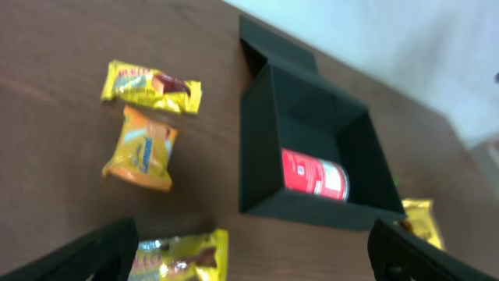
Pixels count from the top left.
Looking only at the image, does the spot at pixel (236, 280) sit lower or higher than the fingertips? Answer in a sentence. The spot at pixel (236, 280) is lower in the image.
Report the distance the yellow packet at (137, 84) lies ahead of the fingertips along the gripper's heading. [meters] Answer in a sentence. The axial distance from the jaws to the yellow packet at (137, 84) is 0.199 meters.
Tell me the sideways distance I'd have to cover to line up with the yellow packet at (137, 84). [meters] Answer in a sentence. The left-right offset of the yellow packet at (137, 84) with respect to the end effector is 0.121 meters to the left.
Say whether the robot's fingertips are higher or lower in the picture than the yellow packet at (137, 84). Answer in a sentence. The robot's fingertips are lower in the picture.
